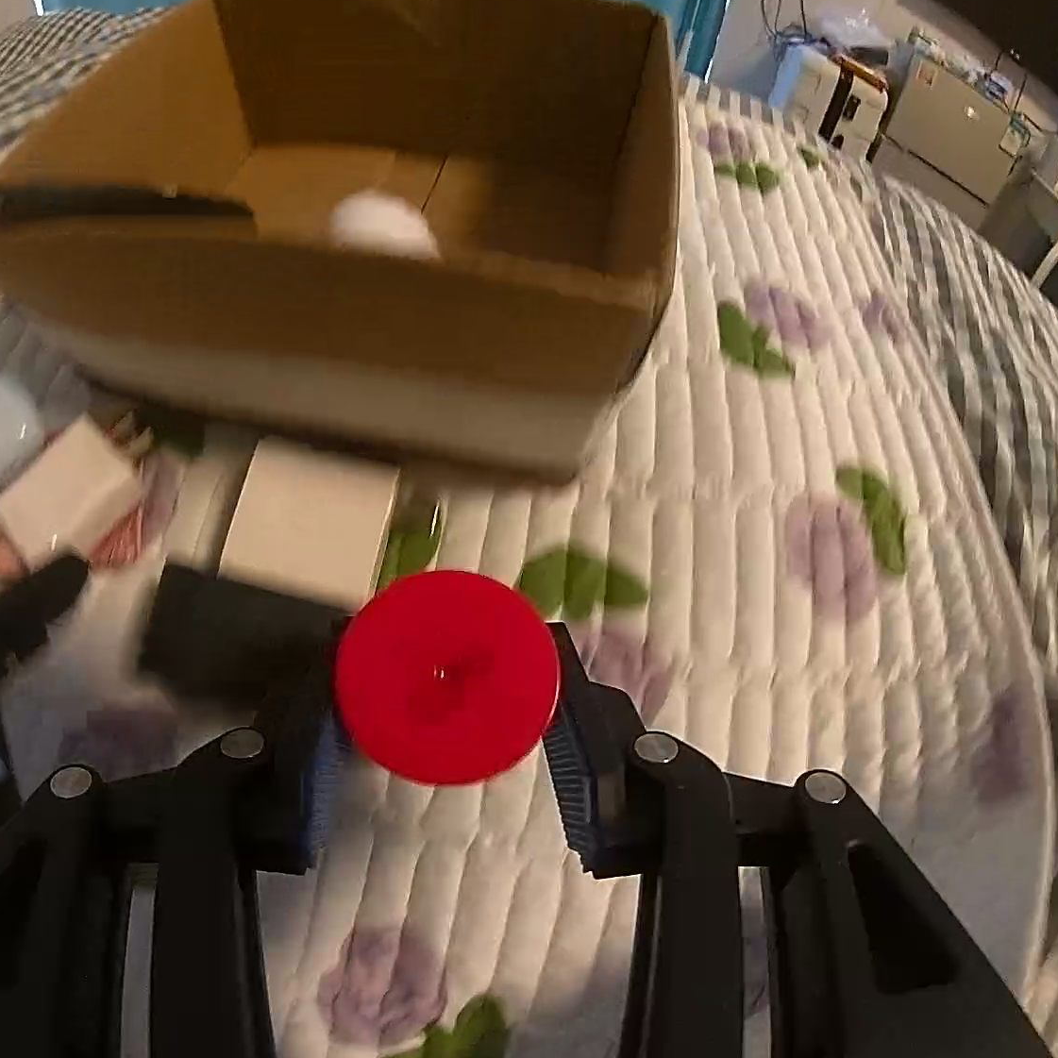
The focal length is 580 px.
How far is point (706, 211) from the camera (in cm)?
26.3
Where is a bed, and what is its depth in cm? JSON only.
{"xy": [780, 606], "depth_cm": 16.5}
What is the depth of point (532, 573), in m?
0.190
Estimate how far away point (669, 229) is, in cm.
11.7
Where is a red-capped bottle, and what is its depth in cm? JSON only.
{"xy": [447, 677], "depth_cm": 8.6}
